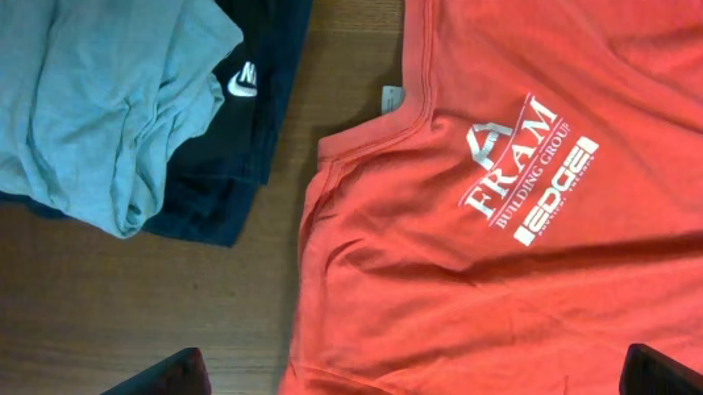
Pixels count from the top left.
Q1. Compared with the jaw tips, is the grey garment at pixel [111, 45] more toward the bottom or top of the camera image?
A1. top

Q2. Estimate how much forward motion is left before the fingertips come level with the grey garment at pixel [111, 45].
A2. 7.5 inches

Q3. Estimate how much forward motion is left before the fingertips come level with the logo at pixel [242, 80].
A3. 8.8 inches

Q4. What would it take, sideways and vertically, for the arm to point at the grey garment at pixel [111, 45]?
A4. left 6.9 inches, up 2.1 inches

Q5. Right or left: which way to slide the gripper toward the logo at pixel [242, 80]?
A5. left

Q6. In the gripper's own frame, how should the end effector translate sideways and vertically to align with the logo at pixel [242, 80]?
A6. left 4.6 inches, up 1.1 inches

